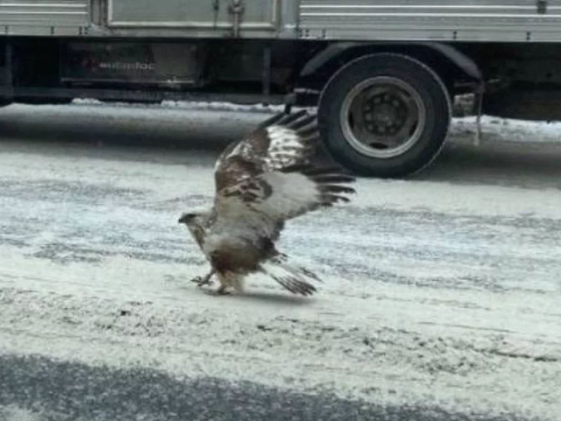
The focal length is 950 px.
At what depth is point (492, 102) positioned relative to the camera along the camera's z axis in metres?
8.27

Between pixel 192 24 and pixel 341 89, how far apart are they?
1413 mm

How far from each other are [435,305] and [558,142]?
6.45 m

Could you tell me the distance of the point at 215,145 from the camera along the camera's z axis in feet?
31.7

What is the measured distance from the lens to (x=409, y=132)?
8038mm

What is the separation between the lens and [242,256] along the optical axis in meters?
4.49

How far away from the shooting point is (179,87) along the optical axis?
28.6ft

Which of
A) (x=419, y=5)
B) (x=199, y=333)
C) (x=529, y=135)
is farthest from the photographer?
(x=529, y=135)

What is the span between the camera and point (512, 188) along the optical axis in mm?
7653

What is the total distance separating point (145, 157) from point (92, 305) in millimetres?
4486

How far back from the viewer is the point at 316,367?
3.78 m

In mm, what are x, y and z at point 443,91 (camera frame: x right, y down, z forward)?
(1344, -976, 7821)

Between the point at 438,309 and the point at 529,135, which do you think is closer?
the point at 438,309

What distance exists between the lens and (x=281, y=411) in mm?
3431

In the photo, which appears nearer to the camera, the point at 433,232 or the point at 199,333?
the point at 199,333

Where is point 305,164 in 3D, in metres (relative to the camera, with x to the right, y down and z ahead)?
(0.12, -0.21, 4.38)

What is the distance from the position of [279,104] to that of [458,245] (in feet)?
10.9

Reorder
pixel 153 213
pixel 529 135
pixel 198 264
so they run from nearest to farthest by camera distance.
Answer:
pixel 198 264
pixel 153 213
pixel 529 135

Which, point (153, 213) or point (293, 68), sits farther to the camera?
point (293, 68)

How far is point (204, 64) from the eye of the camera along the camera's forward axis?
866 cm

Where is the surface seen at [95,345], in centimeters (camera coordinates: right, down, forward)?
(-77, 56, 396)

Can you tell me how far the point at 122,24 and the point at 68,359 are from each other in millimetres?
5074

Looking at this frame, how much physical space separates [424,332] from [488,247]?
67.4 inches
